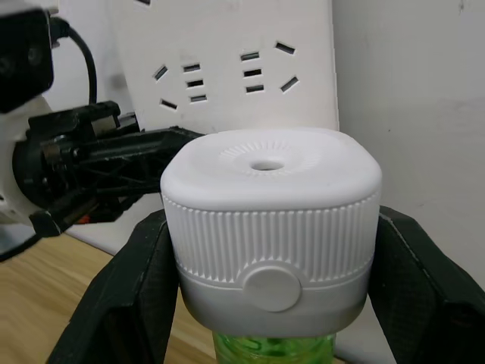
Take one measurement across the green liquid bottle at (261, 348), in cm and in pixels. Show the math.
Physical size ≈ 3.7 cm
Edge pixels: (215, 348), (332, 350)
Apparent size = √((332 − 215)² + (350 − 348)²) = 117 px
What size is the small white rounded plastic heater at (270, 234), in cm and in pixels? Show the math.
Physical size ≈ 6.3 cm
Edge pixels: (270, 130), (270, 337)
Apparent size = 337 − 130 = 207 px
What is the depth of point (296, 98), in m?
0.116
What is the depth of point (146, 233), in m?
0.076
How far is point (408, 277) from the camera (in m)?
0.066
